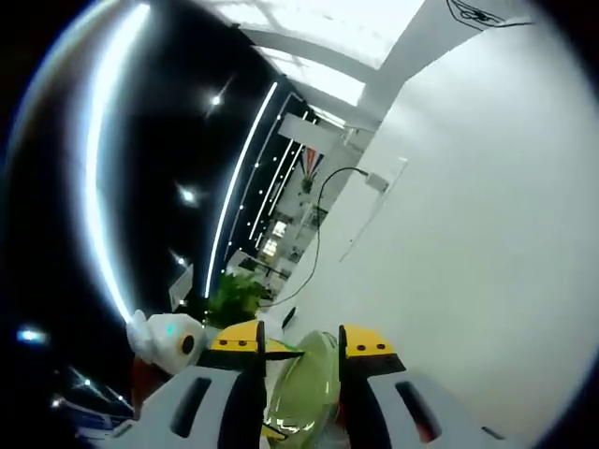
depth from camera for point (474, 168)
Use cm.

~16.6 cm.

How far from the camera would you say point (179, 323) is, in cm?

~15.8 cm.

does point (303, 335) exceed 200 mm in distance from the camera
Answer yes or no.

Yes.

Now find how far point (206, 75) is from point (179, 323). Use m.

~2.923 m.

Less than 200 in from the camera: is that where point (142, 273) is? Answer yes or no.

Yes.

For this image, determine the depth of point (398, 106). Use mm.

~663 mm.

